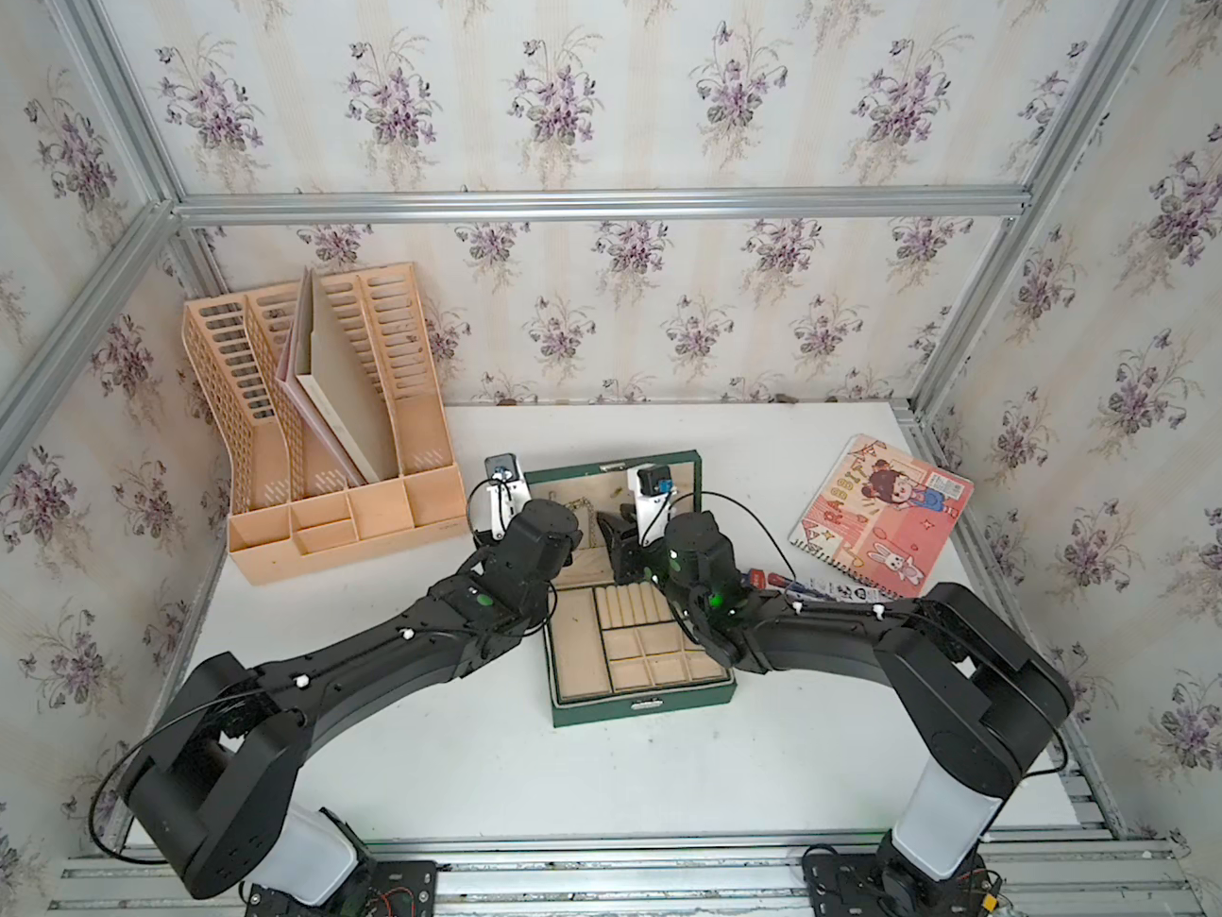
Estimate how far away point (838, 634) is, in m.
0.57
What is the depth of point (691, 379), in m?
1.24
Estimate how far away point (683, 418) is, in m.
1.23
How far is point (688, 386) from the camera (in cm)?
125.0
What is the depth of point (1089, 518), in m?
0.91
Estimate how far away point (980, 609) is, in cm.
51.7
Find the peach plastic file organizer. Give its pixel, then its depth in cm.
(316, 403), 87.7 cm
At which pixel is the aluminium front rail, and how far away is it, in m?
(678, 899), 0.760 m
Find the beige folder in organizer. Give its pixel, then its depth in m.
(330, 366), 1.014 m
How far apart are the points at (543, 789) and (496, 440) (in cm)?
59.3
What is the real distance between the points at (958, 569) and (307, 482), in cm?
101.3
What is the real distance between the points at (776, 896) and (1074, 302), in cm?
85.3
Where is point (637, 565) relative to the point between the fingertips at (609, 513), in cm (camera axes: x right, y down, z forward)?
2.9, 5.6, -8.8
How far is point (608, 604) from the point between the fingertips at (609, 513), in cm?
12.5
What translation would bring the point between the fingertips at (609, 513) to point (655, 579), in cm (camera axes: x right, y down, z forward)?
4.7, 6.8, -11.6
